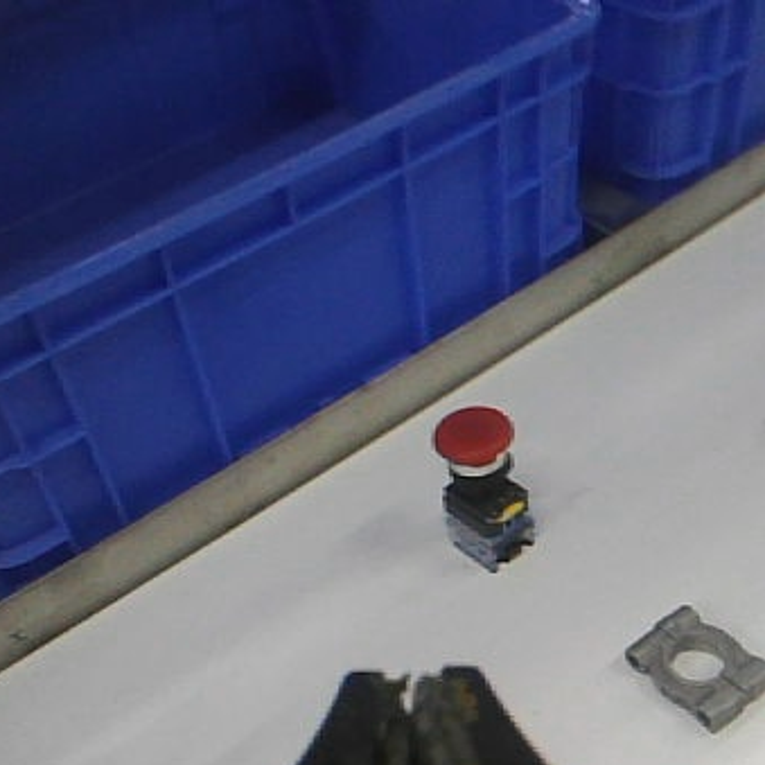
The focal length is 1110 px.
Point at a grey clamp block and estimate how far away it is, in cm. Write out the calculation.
Pixel: (718, 698)
Endpoints: (651, 629), (748, 703)
Size in pixels = sqrt((748 - 651)^2 + (703 - 629)^2) = 122 px
True size ≈ 5.3 cm
Depth = focal length * true size / size in pixels = 1110 * 5.3 / 122 = 48.2 cm
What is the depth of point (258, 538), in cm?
59.5
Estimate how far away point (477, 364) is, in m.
0.660
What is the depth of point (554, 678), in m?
0.497
